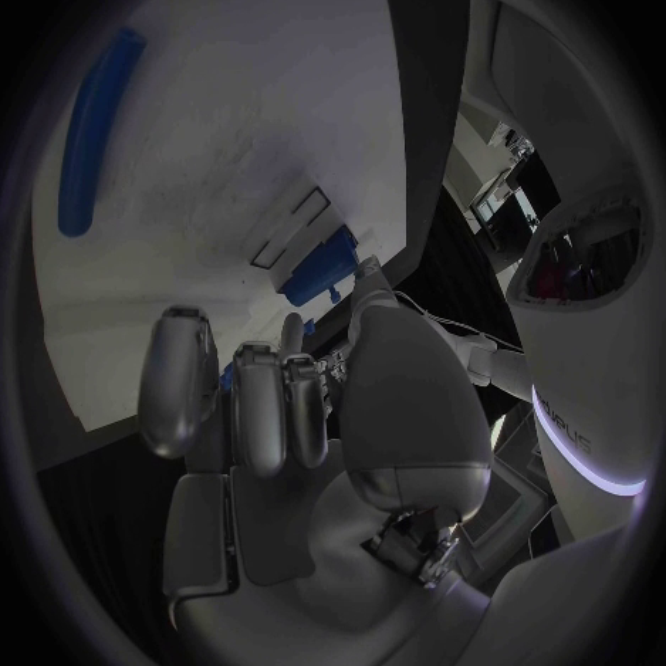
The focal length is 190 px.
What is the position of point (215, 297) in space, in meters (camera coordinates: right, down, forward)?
(-0.088, -0.021, 0.126)

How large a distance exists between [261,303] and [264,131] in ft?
0.452

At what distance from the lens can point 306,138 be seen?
74 mm

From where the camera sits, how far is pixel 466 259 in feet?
3.702

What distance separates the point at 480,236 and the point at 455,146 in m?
0.578

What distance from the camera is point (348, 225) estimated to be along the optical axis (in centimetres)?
16.1

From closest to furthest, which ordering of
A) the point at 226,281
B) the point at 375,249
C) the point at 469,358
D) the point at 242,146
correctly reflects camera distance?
1. the point at 242,146
2. the point at 226,281
3. the point at 375,249
4. the point at 469,358

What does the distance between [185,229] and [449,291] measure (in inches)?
57.94

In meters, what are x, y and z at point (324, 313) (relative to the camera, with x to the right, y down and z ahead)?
(-0.016, -0.031, 0.368)

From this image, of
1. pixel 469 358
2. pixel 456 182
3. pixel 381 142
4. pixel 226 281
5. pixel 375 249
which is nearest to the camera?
pixel 381 142

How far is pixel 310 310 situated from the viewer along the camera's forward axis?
0.284 meters

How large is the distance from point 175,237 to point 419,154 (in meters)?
0.186

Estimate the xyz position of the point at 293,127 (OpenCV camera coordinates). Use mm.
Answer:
(-17, -75, 66)

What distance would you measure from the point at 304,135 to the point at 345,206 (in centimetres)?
7.0

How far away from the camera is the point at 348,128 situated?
3.17 inches

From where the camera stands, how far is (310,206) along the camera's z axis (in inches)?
3.89

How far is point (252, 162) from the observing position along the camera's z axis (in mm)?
69

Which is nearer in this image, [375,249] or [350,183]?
[350,183]

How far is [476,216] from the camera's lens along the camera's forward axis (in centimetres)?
106.4

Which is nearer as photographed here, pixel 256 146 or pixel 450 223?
pixel 256 146

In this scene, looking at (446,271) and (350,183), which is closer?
(350,183)

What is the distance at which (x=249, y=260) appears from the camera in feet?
0.352

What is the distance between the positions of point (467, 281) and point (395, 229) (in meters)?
1.281
